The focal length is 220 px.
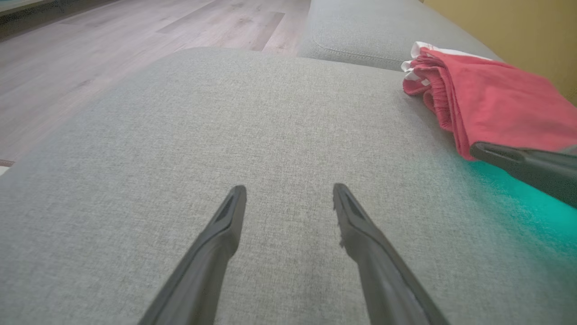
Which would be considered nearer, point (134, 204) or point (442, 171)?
point (134, 204)

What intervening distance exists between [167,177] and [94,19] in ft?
7.117

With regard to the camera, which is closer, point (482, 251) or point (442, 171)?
point (482, 251)

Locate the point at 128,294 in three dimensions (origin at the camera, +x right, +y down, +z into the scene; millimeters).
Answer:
(-87, 67, 116)

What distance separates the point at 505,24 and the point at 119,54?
5.388 feet

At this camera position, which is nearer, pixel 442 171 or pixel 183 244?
pixel 183 244

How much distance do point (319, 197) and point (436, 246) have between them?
3.22 inches

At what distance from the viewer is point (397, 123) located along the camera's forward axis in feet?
0.729

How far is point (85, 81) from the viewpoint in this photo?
3.060 feet

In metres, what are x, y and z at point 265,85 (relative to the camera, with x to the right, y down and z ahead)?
(-0.027, -0.103, 0.262)

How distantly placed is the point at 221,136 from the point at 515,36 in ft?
2.868

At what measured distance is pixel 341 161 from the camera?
18.2cm

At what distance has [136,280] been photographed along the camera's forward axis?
120 millimetres

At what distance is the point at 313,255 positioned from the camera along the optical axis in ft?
0.437

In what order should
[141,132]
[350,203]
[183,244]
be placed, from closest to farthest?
[350,203] → [183,244] → [141,132]

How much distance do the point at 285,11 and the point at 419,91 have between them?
225.8 cm

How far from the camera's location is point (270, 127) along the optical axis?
206mm

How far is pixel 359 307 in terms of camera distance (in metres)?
0.118

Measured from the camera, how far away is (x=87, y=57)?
1.084m

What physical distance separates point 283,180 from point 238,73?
190 mm

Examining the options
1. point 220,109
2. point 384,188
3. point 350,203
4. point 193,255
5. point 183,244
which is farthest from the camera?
point 220,109

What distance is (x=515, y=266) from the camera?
0.134 metres

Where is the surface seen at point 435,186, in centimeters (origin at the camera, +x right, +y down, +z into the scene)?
(11.5, 1.1, 17.0)
